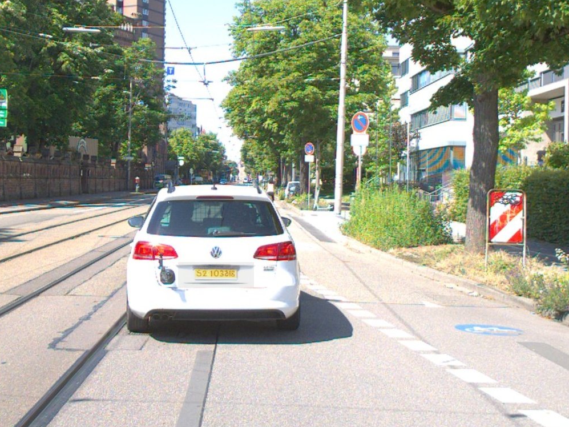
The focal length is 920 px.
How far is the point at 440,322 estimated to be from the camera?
10.7 metres

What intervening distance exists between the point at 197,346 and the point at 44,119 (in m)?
52.7

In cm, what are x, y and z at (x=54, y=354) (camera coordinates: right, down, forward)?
(-202, 118, 800)

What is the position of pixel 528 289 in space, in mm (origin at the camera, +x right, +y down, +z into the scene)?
(3078, 912, 12002)

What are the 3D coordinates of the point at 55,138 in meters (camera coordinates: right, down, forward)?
(-18.45, -5.73, 73.01)

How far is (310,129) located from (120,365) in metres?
42.9

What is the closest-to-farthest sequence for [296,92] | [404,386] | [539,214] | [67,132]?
1. [404,386]
2. [539,214]
3. [296,92]
4. [67,132]

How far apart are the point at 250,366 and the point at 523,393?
7.17ft

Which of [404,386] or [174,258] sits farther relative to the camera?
[174,258]

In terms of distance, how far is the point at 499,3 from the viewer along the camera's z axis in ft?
37.2

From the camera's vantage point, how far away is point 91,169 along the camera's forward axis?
72.9 m

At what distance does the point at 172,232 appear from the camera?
322 inches

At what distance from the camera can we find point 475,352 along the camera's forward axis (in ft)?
28.5

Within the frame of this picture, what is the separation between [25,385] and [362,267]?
11005 millimetres

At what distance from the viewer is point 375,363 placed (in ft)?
26.0

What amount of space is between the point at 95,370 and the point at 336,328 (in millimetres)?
3236

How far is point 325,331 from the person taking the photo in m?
9.52

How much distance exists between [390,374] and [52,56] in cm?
5928

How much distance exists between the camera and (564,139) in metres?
36.2

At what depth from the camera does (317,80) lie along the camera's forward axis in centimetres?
4933

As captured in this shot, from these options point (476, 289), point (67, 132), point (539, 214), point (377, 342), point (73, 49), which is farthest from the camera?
point (67, 132)

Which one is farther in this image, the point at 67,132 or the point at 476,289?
the point at 67,132

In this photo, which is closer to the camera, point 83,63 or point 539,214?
point 539,214
